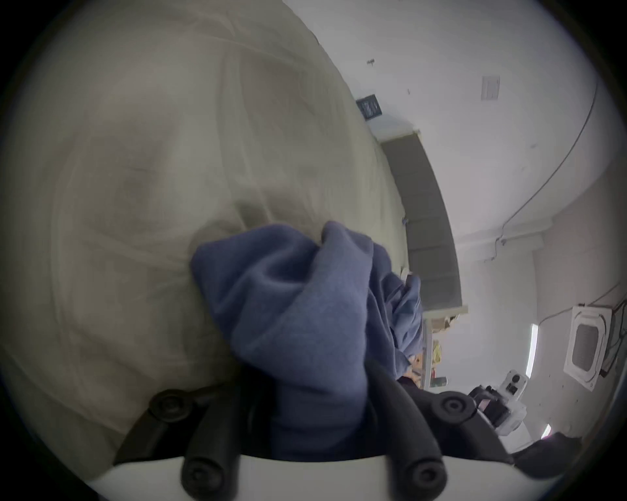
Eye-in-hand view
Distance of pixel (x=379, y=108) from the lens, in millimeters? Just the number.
899
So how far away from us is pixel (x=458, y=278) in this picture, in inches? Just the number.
29.3
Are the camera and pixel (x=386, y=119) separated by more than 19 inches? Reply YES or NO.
YES
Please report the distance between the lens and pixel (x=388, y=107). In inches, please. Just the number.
35.1
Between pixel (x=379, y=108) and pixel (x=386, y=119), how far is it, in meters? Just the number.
0.113
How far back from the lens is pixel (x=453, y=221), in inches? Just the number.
71.3
